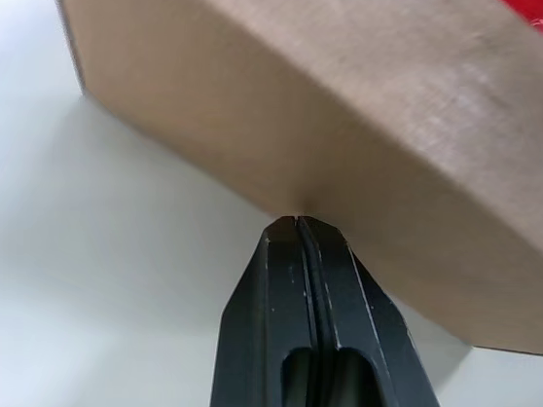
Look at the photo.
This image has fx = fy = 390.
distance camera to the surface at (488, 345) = 4 inches
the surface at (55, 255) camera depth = 4 inches
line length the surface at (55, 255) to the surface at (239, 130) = 2 inches
